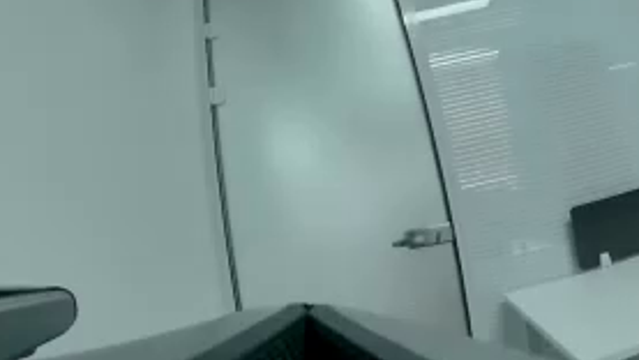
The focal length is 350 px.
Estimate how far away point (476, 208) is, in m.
1.137
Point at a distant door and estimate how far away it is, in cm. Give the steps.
Position in the image: (317, 135)
Edge pixels: (217, 173), (430, 132)
Size in pixels = √((430 − 217)² + (173 − 132)²) = 217 px
Actual size ≈ 85.1 cm
Depth = focal length × actual size / size in pixels = 350 × 85.1 / 217 = 137.3 cm
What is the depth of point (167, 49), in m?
1.554
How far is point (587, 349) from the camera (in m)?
0.507
